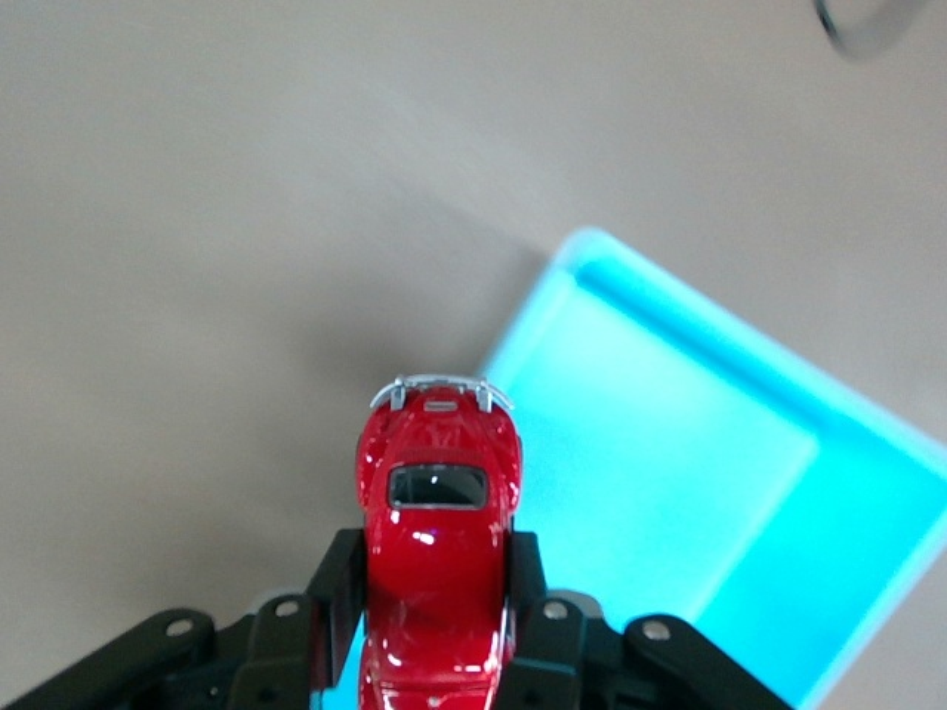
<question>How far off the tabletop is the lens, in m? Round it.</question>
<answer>0.36</answer>
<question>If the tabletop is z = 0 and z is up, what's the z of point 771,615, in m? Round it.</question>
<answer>0.05</answer>
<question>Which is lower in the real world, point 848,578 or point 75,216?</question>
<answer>point 75,216</answer>
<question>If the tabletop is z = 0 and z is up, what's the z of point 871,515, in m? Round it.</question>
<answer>0.07</answer>
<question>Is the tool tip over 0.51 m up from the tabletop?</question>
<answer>No.</answer>
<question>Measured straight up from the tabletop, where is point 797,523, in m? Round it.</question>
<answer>0.03</answer>
